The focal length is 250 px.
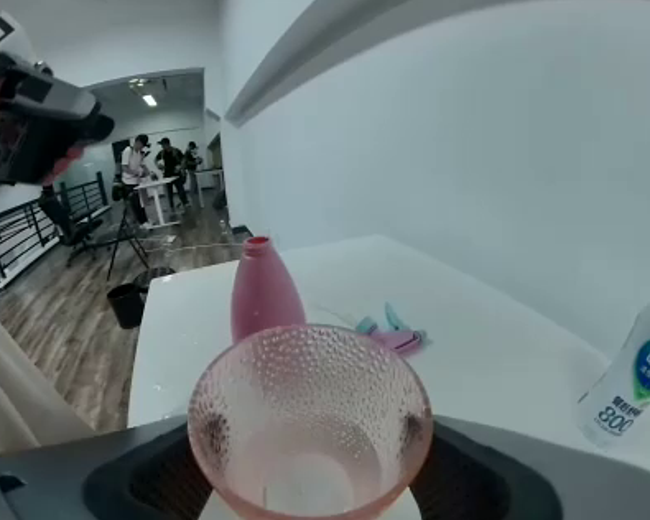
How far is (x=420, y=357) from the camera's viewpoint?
0.281 metres

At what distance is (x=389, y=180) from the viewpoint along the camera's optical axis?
2.362 ft

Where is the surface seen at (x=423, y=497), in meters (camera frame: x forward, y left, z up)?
(0.059, -0.035, -0.079)

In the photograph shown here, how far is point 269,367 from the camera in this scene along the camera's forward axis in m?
0.090

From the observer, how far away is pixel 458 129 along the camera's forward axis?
1.603 feet

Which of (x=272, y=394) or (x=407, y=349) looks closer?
(x=272, y=394)

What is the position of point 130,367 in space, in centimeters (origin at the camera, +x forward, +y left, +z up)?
(113.6, 113.9, -59.8)

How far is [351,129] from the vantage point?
84.8cm

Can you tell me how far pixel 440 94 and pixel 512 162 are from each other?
0.237 m

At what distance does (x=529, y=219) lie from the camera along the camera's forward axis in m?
0.388

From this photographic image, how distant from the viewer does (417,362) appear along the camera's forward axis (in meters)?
0.274

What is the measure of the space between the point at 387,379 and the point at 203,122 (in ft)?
20.009

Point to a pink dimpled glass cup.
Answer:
(311, 428)

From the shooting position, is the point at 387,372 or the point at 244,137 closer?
the point at 387,372

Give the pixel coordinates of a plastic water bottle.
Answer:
(645, 359)

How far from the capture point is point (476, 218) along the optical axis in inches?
19.22

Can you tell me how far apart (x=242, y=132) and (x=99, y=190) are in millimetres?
3592

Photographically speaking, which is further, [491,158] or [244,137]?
[244,137]

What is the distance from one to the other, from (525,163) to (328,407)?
51.6 centimetres
